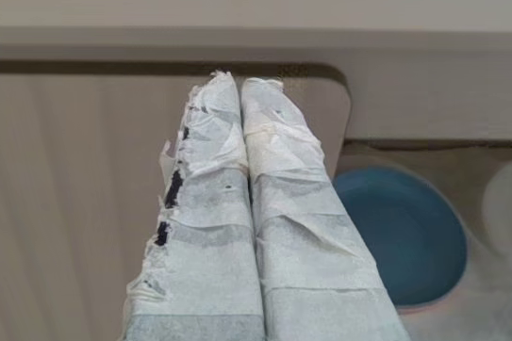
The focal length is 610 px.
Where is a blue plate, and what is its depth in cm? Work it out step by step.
Position in the image: (406, 221)
Edge pixels: (378, 168), (444, 296)
Size in the image = √((444 - 378)² + (296 - 168)²) = 144 px
True size ≈ 17.7 cm
Depth = focal length · true size / size in the image = 610 · 17.7 / 144 = 75.0 cm
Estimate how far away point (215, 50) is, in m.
0.382
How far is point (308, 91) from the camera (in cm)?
39.1
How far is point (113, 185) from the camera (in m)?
0.458
